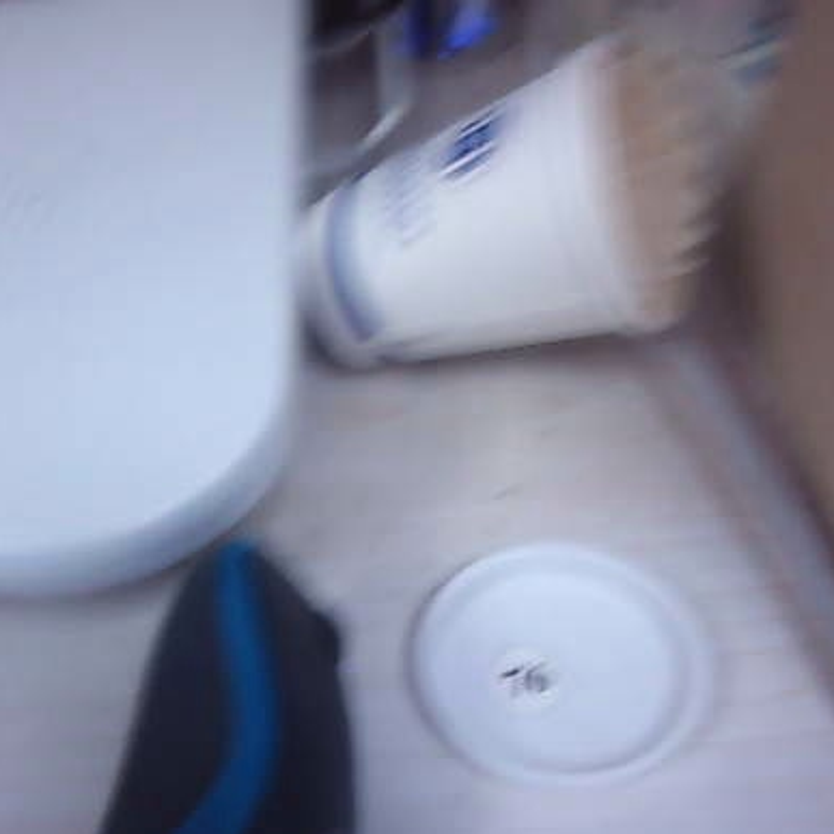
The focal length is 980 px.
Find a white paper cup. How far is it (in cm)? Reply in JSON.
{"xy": [507, 216], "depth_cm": 24.9}
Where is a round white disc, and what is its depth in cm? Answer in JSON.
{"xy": [561, 662], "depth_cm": 24.1}
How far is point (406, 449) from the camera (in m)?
0.295
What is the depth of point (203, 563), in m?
0.211
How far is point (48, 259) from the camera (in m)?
0.274
